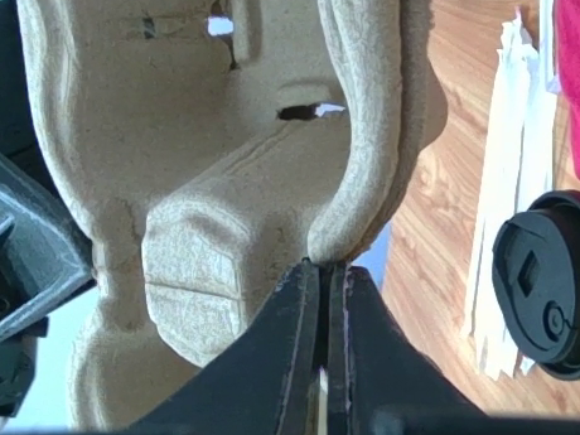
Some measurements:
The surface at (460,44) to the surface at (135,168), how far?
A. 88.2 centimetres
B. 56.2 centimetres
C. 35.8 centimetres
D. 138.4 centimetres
B. 56.2 centimetres
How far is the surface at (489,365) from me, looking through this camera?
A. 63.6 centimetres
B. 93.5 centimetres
A. 63.6 centimetres
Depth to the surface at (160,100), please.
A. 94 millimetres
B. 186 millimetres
B. 186 millimetres
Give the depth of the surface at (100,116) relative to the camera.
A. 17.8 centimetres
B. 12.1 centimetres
A. 17.8 centimetres
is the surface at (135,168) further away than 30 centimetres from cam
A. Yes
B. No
B. No
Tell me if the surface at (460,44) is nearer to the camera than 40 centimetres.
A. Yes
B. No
B. No
